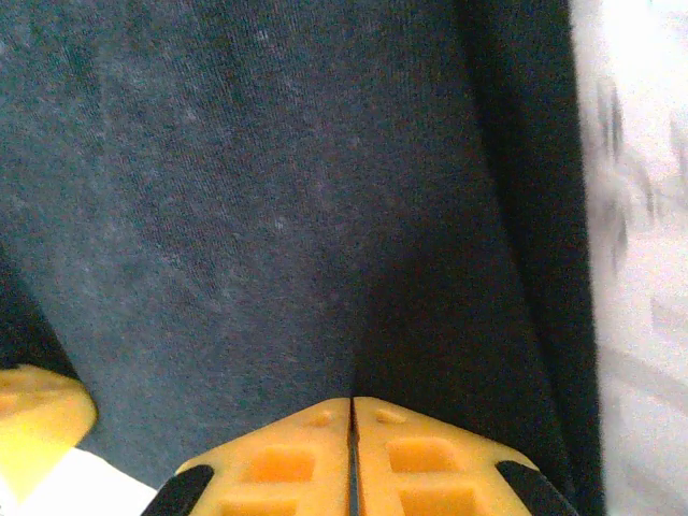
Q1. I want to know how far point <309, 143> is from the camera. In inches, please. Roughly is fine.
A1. Depth: 3 inches.

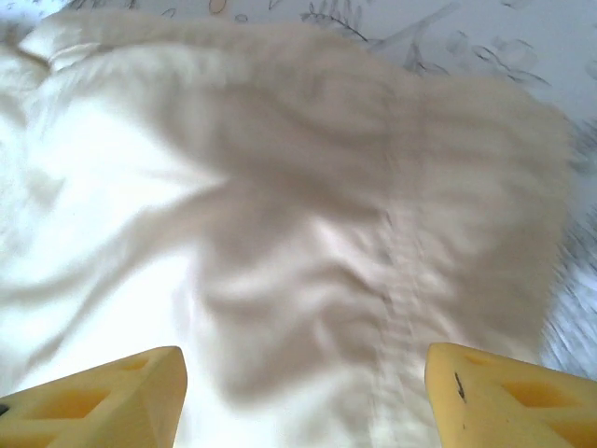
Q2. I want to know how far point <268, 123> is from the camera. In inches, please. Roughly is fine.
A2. Depth: 5 inches.

